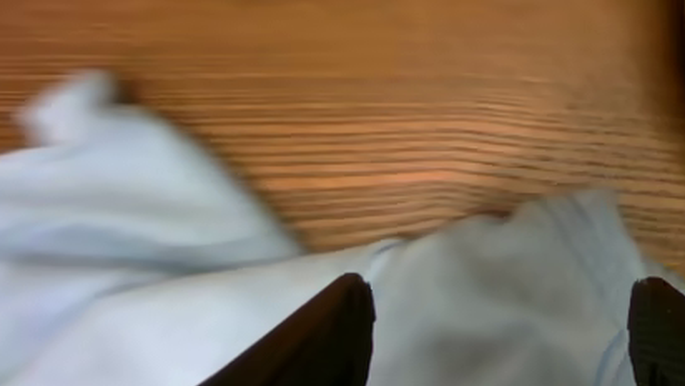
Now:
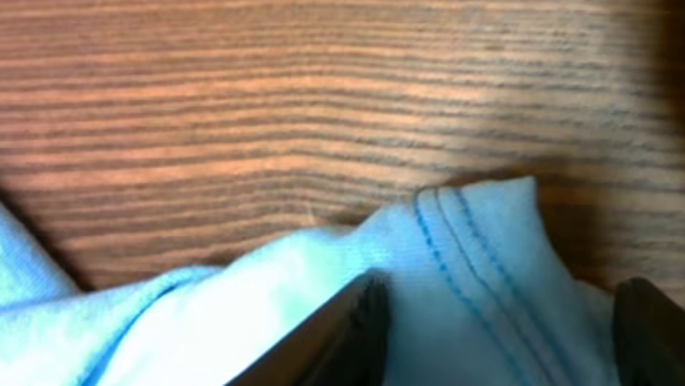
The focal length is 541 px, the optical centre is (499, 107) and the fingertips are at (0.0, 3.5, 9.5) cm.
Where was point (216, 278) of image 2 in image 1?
[416, 245]
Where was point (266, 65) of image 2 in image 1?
[423, 113]
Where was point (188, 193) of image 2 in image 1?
[372, 194]
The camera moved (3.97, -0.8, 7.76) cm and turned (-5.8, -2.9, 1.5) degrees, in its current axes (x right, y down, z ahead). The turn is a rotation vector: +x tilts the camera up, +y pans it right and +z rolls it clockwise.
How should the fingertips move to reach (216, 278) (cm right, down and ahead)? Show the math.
In image 1: (416, 245)
Lens distortion: small
With the camera's turn undone = (416, 245) rotated by (5.8, 2.9, -1.5) degrees = (448, 189)
Shift in x = 448 − 216 = 232 px
Pixels from centre = 448 − 499 = -51 px
Depth = (focal length × move right − pixels from centre × move ahead) / shift = (541 × 3.97 − (-51) × 7.76) / 232 = (2147.77 − (-395.76)) / 232 = 2543.53 / 232 = 11.0 cm
Right of the camera = (x − centre x) × depth / focal length = (216 − 499) × 11.0 / 541 = -5.8 cm
Down from the camera = (y − centre y) × depth / focal length = (278 − 107) × 11.0 / 541 = 3.5 cm
Offset = (right, down, depth) − fingertips = (-5.8, 3.5, 11.0) − (0.0, 3.5, 9.5) = (-5.8, 0.0, 1.5) cm
Would closing now pinch that exact spot? no
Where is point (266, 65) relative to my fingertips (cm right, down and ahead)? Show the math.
In image 1: (423, 113)
Lens distortion: small
With the camera's turn undone = (423, 113) rotated by (5.8, 2.9, -1.5) degrees = (450, 60)
Shift in x = 450 − 266 = 184 px
Pixels from centre = 450 − 499 = -49 px
Depth = (focal length × move right − pixels from centre × move ahead) / shift = (541 × 3.97 − (-49) × 7.76) / 184 = (2147.77 − (-380.24)) / 184 = 2528.01 / 184 = 13.7 cm
Right of the camera = (x − centre x) × depth / focal length = (266 − 499) × 13.7 / 541 = -5.9 cm
Down from the camera = (y − centre y) × depth / focal length = (65 − 107) × 13.7 / 541 = -1.1 cm
Offset = (right, down, depth) − fingertips = (-5.9, -1.1, 13.7) − (0.0, 3.5, 9.5) = (-5.9, -4.6, 4.2) cm
Would closing now pinch that exact spot? no
